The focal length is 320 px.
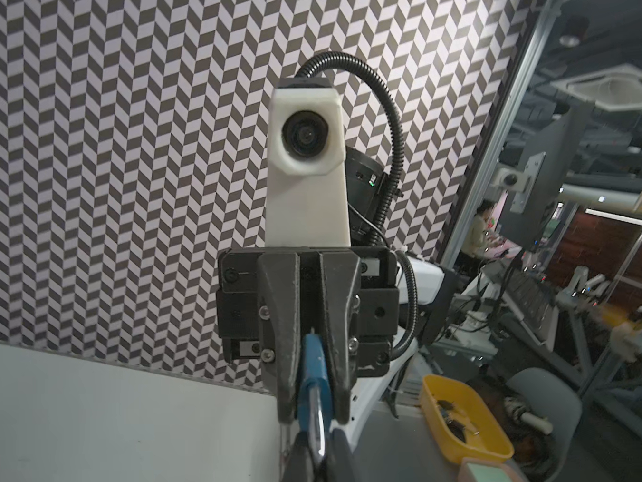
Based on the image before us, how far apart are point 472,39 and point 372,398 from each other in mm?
649

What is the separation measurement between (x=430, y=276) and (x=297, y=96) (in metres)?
0.299

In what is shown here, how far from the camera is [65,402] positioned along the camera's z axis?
0.531 m

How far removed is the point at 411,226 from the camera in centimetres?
73.5

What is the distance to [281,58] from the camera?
24.15 inches

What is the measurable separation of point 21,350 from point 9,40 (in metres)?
0.522

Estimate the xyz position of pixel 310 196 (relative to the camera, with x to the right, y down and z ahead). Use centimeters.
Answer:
(-0.5, -2.1, 17.1)

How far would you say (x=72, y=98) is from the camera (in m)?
0.578

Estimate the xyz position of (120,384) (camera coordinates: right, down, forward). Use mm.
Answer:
(-397, 269, 602)

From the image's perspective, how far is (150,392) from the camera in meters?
0.608

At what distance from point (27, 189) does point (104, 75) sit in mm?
256

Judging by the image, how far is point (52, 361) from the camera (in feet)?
1.968

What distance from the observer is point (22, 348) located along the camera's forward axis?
608 mm

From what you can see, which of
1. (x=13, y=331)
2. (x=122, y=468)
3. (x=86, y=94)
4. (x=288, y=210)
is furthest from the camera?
(x=13, y=331)

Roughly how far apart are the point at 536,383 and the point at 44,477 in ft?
4.456

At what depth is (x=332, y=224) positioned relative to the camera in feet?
0.582

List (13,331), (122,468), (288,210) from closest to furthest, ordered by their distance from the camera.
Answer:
(288,210) → (122,468) → (13,331)

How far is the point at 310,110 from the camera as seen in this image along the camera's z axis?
0.488 feet

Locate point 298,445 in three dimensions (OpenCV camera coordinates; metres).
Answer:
(-0.006, 0.050, 0.080)

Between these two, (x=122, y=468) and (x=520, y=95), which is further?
(x=520, y=95)

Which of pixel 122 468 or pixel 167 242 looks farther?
pixel 167 242

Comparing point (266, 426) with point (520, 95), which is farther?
point (520, 95)

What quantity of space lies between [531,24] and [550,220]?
1.191ft
